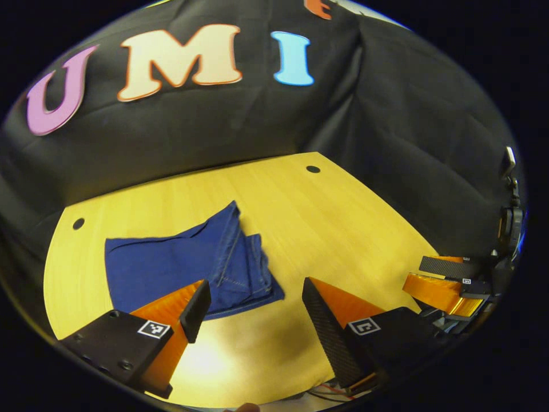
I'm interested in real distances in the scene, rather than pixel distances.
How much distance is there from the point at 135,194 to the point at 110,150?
0.17m

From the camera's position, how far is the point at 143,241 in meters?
0.27

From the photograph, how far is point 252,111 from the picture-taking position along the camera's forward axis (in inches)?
18.16

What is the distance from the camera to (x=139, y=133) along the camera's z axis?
1.105ft

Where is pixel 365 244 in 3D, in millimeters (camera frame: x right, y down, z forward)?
(221, 102, 396)

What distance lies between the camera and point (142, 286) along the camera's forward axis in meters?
0.21

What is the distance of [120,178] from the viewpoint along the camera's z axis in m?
0.39

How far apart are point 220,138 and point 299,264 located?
16.83 inches

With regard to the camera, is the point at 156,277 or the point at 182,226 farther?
the point at 182,226

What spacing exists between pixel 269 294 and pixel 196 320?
19.5 cm

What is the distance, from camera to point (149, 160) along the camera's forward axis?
41.1 cm

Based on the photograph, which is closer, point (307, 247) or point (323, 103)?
point (307, 247)

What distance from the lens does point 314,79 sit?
0.46m

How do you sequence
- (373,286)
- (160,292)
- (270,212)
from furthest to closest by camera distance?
(270,212) → (373,286) → (160,292)

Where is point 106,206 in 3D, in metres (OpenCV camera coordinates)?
(-0.481, -0.002, 0.363)

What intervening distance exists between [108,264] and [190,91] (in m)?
0.47

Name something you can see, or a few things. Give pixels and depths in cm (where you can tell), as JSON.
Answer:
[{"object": "booth wall", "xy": [403, 114]}, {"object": "jeans", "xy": [185, 266], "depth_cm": 26.8}, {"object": "bench", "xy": [334, 217], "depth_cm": 45.3}]

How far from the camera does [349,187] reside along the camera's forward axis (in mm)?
569
